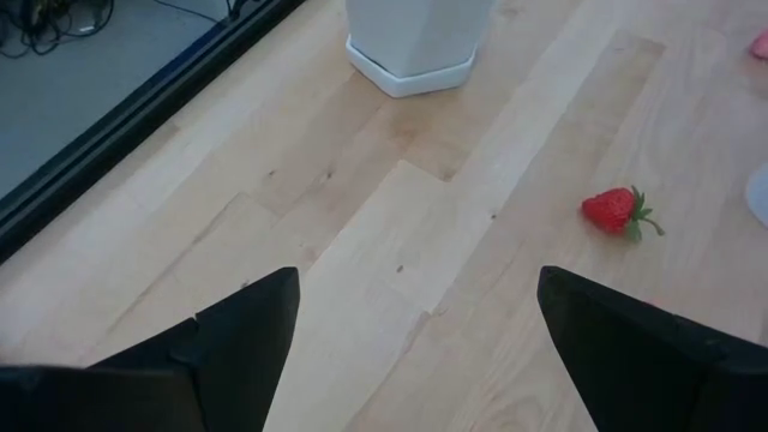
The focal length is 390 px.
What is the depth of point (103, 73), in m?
1.671
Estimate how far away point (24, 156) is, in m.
1.494
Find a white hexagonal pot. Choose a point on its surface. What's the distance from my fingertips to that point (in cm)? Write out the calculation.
Where the fingertips would meet: pixel (423, 287), depth ≈ 11.0 cm
White hexagonal pot: pixel (414, 42), depth ≈ 30.7 cm
Ahead = object depth - fingertip depth = 30.7 - 11.0 = 19.7 cm
Right of the fingertips ≈ 1.2 cm
Down from the fingertips ≈ -15.9 cm
Distance = sqrt(ahead^2 + right^2 + down^2) = sqrt(19.7^2 + 1.2^2 + (-15.9)^2) = 25.3 cm
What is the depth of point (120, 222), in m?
0.319
